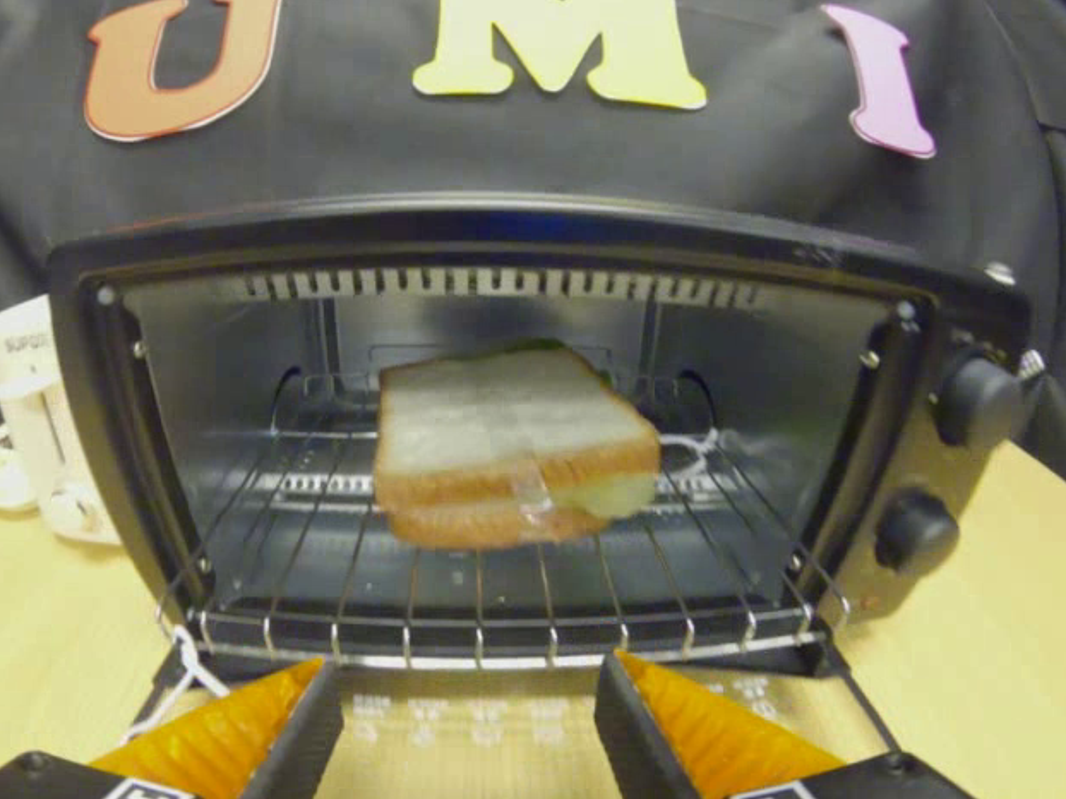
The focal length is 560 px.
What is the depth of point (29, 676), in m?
0.193
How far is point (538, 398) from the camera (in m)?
0.221
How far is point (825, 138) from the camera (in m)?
0.487
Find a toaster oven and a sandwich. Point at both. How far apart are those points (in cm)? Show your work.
Toaster oven: pixel (816, 357), depth ≈ 18.6 cm
Sandwich: pixel (520, 451), depth ≈ 18.6 cm
Gap across the image ≈ 12.6 cm
Depth gap = 18.6 - 18.6 = 0.0 cm
Distance = √(gap across the image² + depth gap²) = √(12.6² + 0.0²) = 12.6 cm
